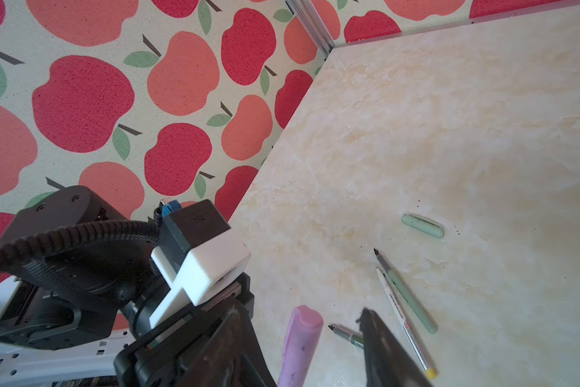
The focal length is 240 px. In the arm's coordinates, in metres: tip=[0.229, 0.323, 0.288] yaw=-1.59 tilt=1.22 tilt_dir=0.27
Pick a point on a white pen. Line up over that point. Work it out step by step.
White pen: pixel (398, 310)
Going straight down, the gripper lands at: (449, 359)
Offset right in the image ≈ -0.042 m
Offset up in the image ≈ 0.051 m
Image right, in the arm's axes = (cos(yaw), sin(yaw)) = (cos(-1.59), sin(-1.59)) = (-0.019, -1.000)
Image up, in the arm's axes = (-sin(yaw), cos(yaw)) = (1.000, -0.019)
Move = offset right × image right + offset up × image up = -0.042 × (-0.019, -1.000) + 0.051 × (1.000, -0.019) = (0.052, 0.041) m
Goal = tip + move = (0.229, 0.323) + (0.052, 0.041) = (0.281, 0.364) m
Distance to move = √(0.052² + 0.041²) = 0.066 m
Lined up before moving (within 0.02 m)? 0.066 ≥ 0.02, so no
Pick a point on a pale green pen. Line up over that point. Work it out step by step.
Pale green pen: pixel (391, 272)
Going straight down, the gripper lands at: (449, 359)
Offset right in the image ≈ -0.039 m
Offset up in the image ≈ 0.097 m
Image right, in the arm's axes = (cos(yaw), sin(yaw)) = (cos(-1.59), sin(-1.59)) = (-0.019, -1.000)
Image up, in the arm's axes = (-sin(yaw), cos(yaw)) = (1.000, -0.019)
Move = offset right × image right + offset up × image up = -0.039 × (-0.019, -1.000) + 0.097 × (1.000, -0.019) = (0.098, 0.037) m
Goal = tip + move = (0.229, 0.323) + (0.098, 0.037) = (0.327, 0.360) m
Distance to move = √(0.098² + 0.037²) = 0.105 m
Lined up before moving (within 0.02 m)? 0.105 ≥ 0.02, so no
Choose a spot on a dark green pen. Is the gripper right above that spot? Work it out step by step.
Dark green pen: pixel (343, 331)
Going straight down, the gripper lands at: (449, 359)
Offset right in the image ≈ -0.127 m
Offset up in the image ≈ 0.037 m
Image right, in the arm's axes = (cos(yaw), sin(yaw)) = (cos(-1.59), sin(-1.59)) = (-0.019, -1.000)
Image up, in the arm's axes = (-sin(yaw), cos(yaw)) = (1.000, -0.019)
Move = offset right × image right + offset up × image up = -0.127 × (-0.019, -1.000) + 0.037 × (1.000, -0.019) = (0.039, 0.126) m
Goal = tip + move = (0.229, 0.323) + (0.039, 0.126) = (0.268, 0.449) m
Distance to move = √(0.039² + 0.126²) = 0.132 m
Lined up (within 0.02 m)? 0.132 ≥ 0.02, so no
